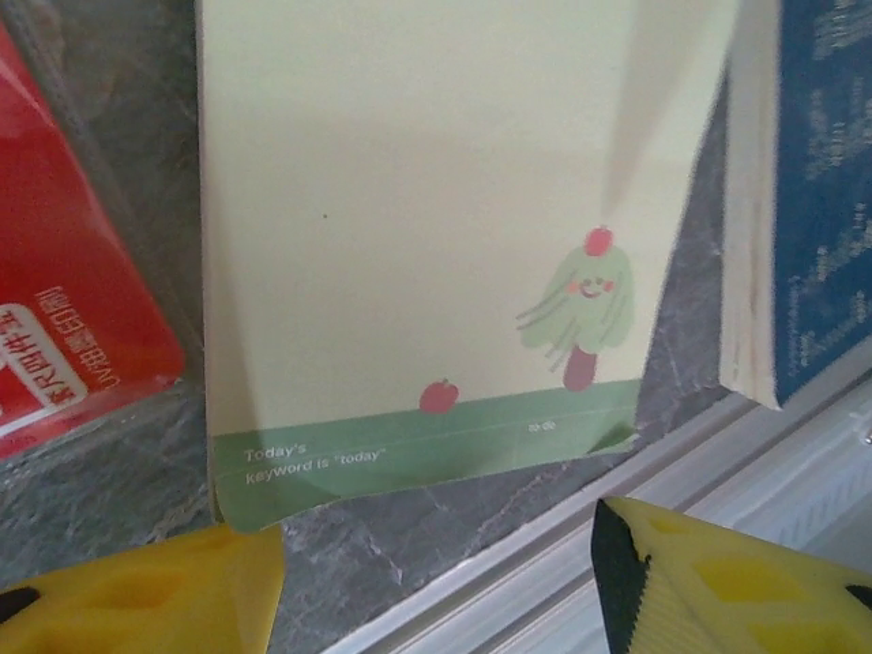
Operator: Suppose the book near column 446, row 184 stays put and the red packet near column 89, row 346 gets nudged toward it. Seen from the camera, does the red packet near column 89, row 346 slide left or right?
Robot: right
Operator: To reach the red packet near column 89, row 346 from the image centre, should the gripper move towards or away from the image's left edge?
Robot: towards
